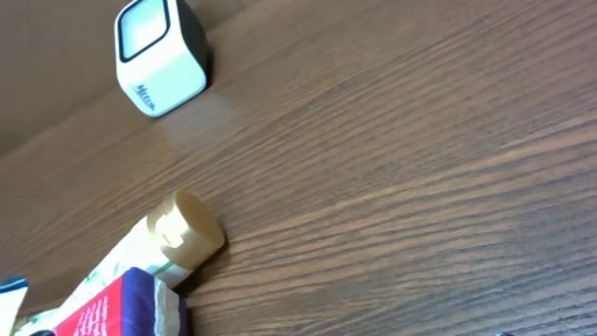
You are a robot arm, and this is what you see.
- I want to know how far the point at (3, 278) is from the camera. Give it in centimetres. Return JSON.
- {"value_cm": 44.1}
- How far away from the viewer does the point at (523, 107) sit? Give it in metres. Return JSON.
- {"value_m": 0.245}
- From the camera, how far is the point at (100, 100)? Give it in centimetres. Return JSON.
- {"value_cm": 64.9}
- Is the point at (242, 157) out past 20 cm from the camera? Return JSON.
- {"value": true}
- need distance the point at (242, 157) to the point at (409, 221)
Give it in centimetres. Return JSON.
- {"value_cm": 16.2}
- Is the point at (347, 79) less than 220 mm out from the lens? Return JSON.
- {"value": false}
